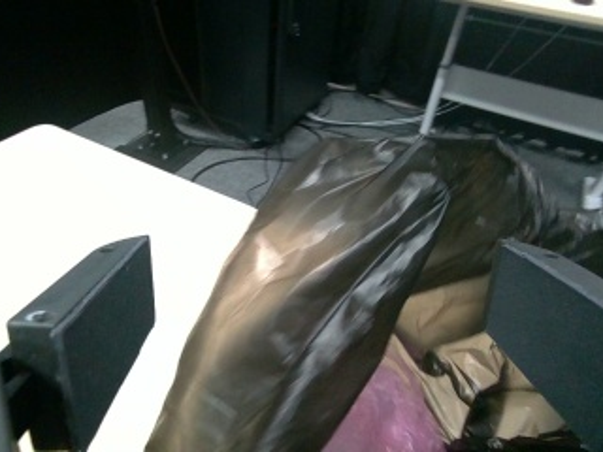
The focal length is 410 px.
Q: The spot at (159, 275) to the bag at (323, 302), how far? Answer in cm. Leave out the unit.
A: 34.1
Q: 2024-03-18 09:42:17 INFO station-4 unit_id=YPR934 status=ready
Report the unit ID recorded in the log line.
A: The unit ID in the log line is YPR934.
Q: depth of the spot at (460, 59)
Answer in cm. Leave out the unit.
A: 185.6
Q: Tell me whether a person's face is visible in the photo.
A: No, there is no face visible in the photo.
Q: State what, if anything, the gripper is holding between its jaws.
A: The gripper doesn't appear to be holding anything.
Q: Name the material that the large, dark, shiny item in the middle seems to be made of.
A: Thin plastic
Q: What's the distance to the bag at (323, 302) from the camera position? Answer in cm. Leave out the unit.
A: 15.7
